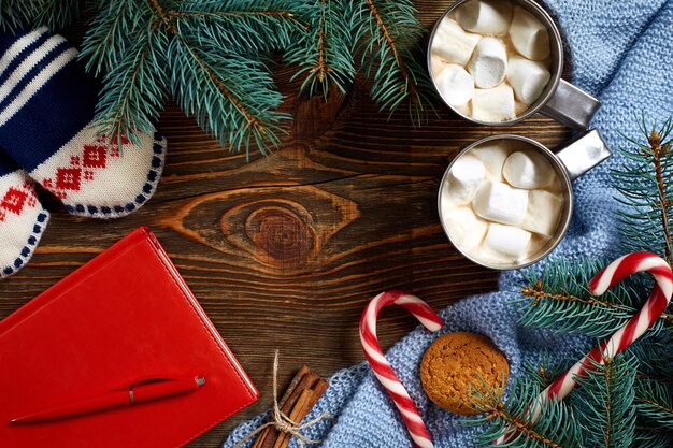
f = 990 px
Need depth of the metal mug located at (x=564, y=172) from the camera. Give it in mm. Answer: 665 millimeters
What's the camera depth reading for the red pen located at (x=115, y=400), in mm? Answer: 705 millimeters
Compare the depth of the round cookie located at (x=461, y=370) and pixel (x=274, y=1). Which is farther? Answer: the round cookie located at (x=461, y=370)
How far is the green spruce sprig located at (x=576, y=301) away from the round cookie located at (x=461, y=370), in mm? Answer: 108 millimeters
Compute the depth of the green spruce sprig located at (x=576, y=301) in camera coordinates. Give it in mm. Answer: 646 millimeters
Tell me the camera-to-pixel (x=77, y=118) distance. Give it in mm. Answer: 708 millimeters
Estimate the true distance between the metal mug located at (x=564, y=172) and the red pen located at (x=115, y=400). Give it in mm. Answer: 351 millimeters
